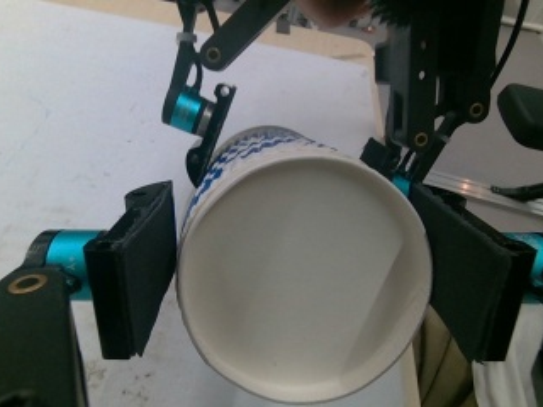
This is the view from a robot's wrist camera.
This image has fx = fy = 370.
nearer of the spot at pixel 472,367 and the spot at pixel 508,241:
The spot at pixel 508,241.
farther object (the spot at pixel 12,80 | the spot at pixel 94,278):
The spot at pixel 12,80.
measured depth of the spot at pixel 0,175:
10 in.
